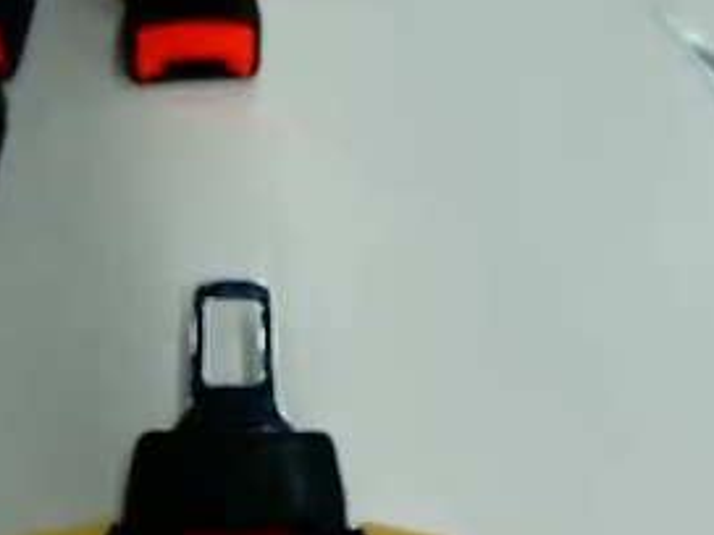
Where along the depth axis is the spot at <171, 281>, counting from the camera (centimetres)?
Looking through the camera, the spot at <171, 281> is about 15.5 centimetres away.
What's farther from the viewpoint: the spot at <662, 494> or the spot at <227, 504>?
Between the spot at <227, 504> and the spot at <662, 494>, the one that lies farther from the camera is the spot at <662, 494>.
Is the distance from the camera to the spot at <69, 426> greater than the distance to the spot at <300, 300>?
no
